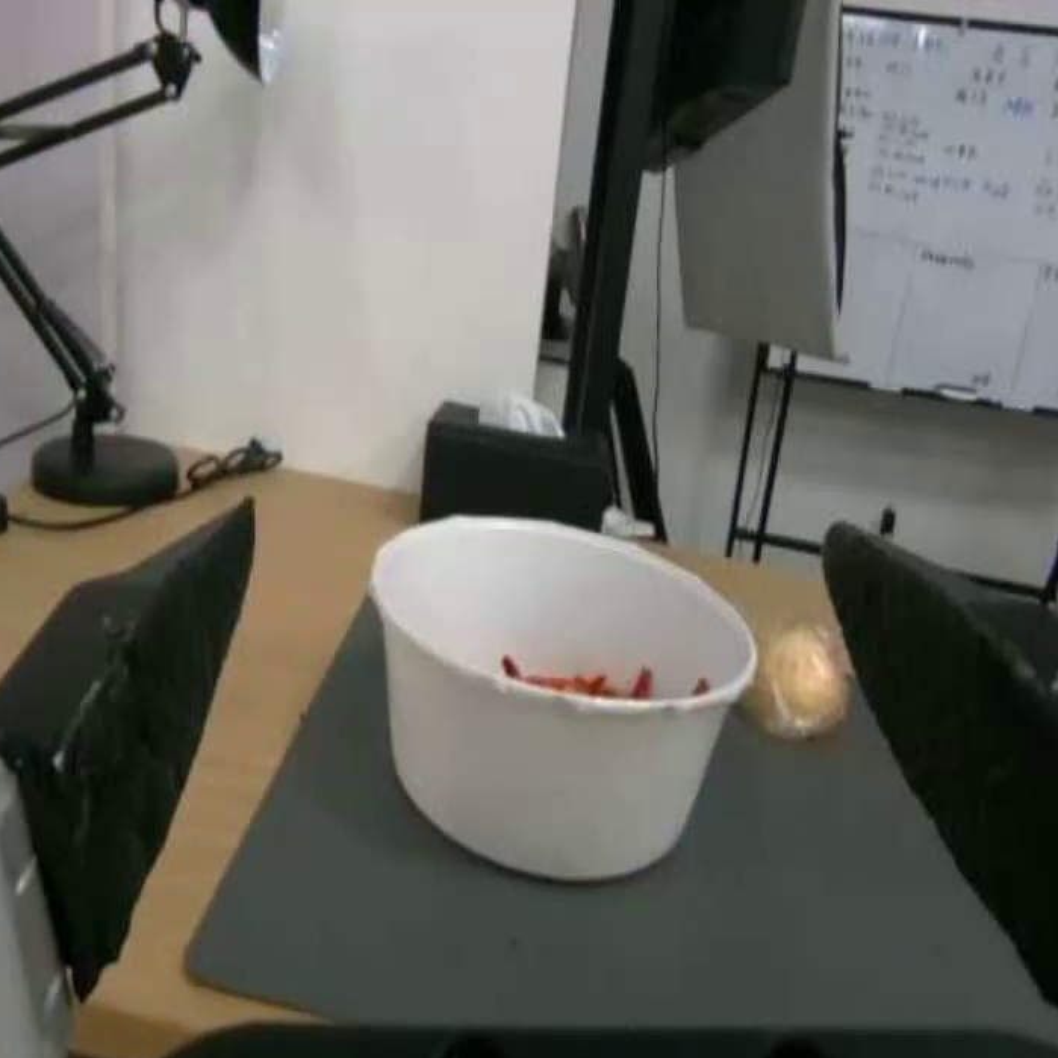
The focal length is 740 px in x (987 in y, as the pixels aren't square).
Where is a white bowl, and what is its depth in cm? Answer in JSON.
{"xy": [557, 784], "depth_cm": 35.7}
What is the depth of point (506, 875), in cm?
38.5
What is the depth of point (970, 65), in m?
2.564
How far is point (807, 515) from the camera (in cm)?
316.0
